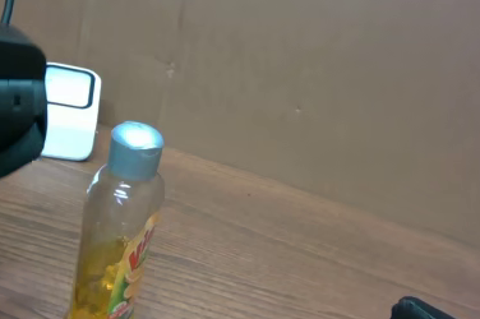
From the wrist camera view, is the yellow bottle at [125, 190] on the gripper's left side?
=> yes
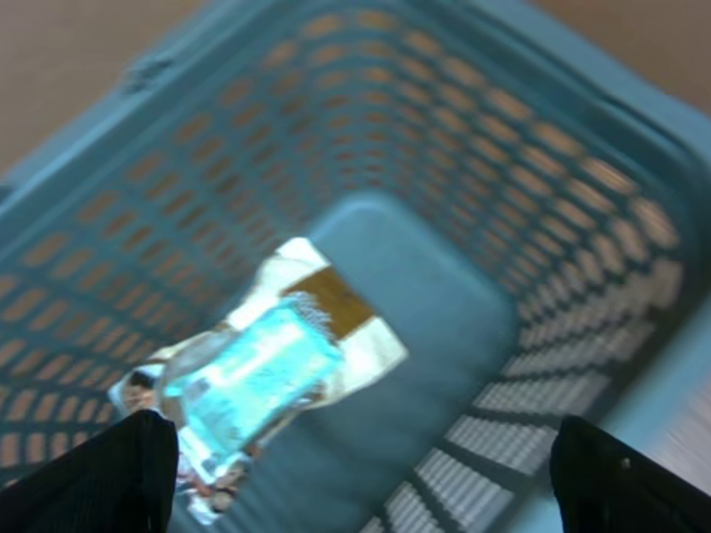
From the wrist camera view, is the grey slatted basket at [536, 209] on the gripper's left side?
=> no
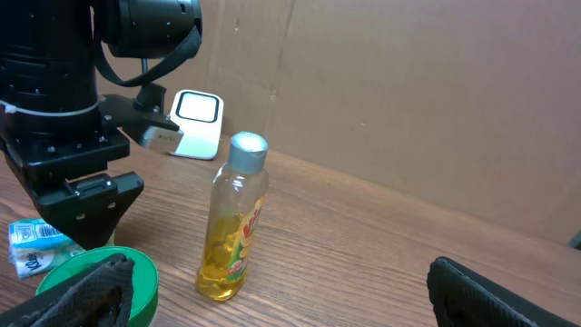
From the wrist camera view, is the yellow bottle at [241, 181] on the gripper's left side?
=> yes
